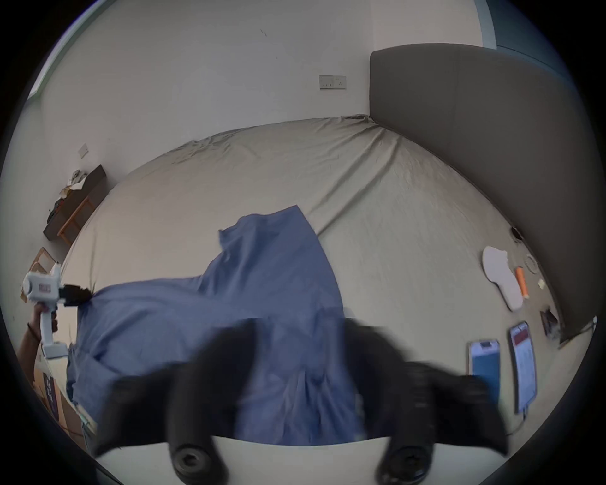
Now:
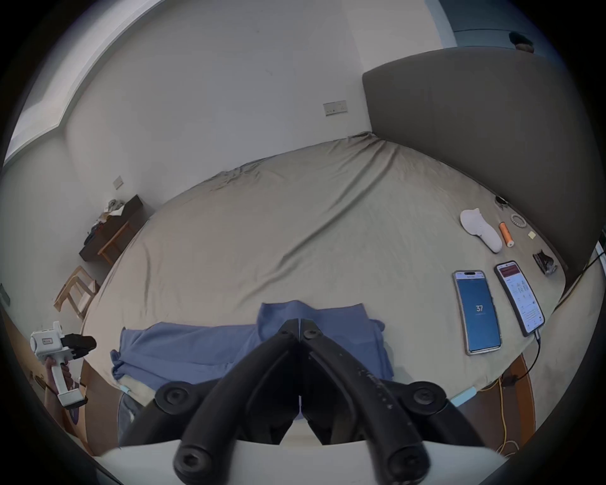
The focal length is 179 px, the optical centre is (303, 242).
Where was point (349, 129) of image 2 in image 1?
[344, 110]
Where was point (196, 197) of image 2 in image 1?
[156, 171]
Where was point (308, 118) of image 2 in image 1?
[298, 90]
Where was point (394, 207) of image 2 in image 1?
[401, 223]
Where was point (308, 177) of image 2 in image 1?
[287, 158]
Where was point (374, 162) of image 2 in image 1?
[372, 152]
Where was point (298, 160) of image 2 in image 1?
[279, 135]
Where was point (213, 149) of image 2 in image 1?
[184, 115]
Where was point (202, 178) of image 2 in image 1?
[169, 147]
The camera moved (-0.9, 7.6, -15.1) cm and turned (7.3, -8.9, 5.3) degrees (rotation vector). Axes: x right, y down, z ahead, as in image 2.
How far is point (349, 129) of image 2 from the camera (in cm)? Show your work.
Same point in image 1: (344, 110)
Lens distortion: too large to triangulate
Depth by eye ≈ 118.6 cm
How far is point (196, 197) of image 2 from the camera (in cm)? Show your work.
Same point in image 1: (156, 171)
Lens distortion: too large to triangulate
Depth by eye ≈ 105.2 cm
